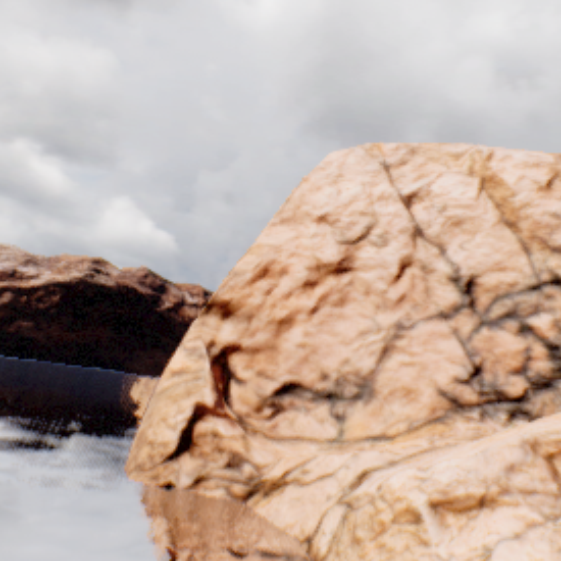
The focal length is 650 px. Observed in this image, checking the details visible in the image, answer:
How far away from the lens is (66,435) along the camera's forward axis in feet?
161

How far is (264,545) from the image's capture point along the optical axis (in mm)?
32453

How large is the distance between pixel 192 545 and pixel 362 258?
28.3 m

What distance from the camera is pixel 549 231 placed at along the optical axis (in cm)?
4780

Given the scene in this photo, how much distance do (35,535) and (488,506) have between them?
1791cm

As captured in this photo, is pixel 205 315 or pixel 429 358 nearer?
pixel 429 358

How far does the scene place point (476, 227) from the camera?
51.2 metres

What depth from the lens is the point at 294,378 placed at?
49.9 meters

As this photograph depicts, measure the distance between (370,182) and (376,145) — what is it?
557cm

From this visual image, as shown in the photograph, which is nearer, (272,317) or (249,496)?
(249,496)

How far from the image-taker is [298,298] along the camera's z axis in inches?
2068

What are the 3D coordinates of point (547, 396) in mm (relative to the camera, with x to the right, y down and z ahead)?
(16755, 6873, 44296)

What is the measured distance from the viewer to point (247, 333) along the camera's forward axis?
51.3 metres

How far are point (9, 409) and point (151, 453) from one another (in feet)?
67.8

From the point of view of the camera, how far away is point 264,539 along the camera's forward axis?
33.4 m

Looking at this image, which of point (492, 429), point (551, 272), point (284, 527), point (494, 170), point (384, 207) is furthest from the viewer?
point (384, 207)

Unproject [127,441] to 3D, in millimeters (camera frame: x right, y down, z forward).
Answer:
(-11288, 11259, 50213)

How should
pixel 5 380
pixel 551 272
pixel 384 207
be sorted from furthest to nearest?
pixel 5 380 > pixel 384 207 > pixel 551 272

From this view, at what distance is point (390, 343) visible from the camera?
4880cm

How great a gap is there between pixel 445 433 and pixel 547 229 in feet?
54.1

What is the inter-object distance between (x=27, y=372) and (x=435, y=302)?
52.8m

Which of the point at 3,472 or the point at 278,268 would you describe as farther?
the point at 278,268

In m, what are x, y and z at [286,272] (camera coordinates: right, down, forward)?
(0.38, -0.98, 53.47)
